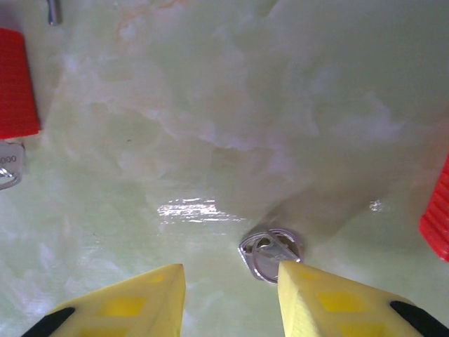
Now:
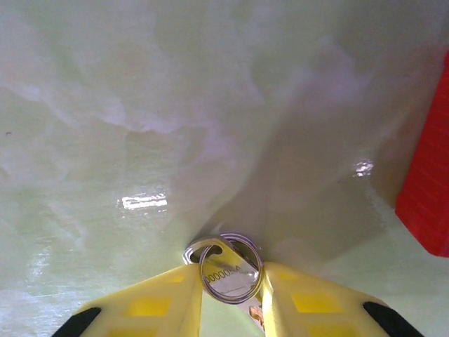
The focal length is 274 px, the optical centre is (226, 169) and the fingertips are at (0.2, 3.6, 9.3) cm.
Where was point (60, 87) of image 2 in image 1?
[173, 112]
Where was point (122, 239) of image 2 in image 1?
[195, 228]
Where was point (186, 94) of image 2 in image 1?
[262, 124]
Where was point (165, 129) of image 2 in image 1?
[243, 148]
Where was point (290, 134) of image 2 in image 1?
[336, 160]
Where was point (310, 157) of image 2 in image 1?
[350, 179]
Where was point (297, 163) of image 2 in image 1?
[340, 182]
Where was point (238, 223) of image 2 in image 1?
[288, 224]
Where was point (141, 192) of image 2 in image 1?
[216, 192]
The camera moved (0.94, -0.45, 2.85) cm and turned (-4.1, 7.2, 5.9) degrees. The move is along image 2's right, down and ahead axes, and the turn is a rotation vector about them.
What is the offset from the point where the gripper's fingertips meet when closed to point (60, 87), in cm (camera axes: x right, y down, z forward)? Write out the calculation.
Same point in image 1: (173, 112)
Lens distortion: small
Without the rotation = (173, 112) rotated by (4.1, -7.2, -5.9) degrees = (128, 97)
Shift in x = 128 - 60 = 68 px
Pixels from centre = 128 - 226 = -98 px
Depth = (focal length * move right - pixels from centre * move ahead) / shift = (274 * 0.94 - (-98) * 2.85) / 68 = (257.56 - (-279.3)) / 68 = 536.86 / 68 = 7.9 cm
Right of the camera = (x - centre x) * depth / focal length = (60 - 226) * 7.9 / 274 = -4.8 cm
Down from the camera = (y - centre y) * depth / focal length = (87 - 169) * 7.9 / 274 = -2.4 cm
From the fingertips = (right, down, depth) - fingertips = (-4.8, -2.4, 7.9) - (0.2, 3.6, 9.3) = (-5.0, -6.0, -1.4) cm
Is that point where the fingertips would close? no
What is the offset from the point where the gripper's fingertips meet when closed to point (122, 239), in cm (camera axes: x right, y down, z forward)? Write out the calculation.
Same point in image 1: (195, 228)
Lens distortion: small
Without the rotation = (195, 228) rotated by (4.1, -7.2, -5.9) degrees = (165, 213)
Shift in x = 165 - 122 = 43 px
Pixels from centre = 165 - 226 = -61 px
Depth = (focal length * move right - pixels from centre * move ahead) / shift = (274 * 0.94 - (-61) * 2.85) / 43 = (257.56 - (-173.85)) / 43 = 431.41 / 43 = 10.0 cm
Right of the camera = (x - centre x) * depth / focal length = (122 - 226) * 10.0 / 274 = -3.8 cm
Down from the camera = (y - centre y) * depth / focal length = (239 - 169) * 10.0 / 274 = 2.6 cm
From the fingertips = (right, down, depth) - fingertips = (-3.8, 2.6, 10.0) - (0.2, 3.6, 9.3) = (-4.0, -1.0, 0.7) cm
Is that point where the fingertips would close? maybe
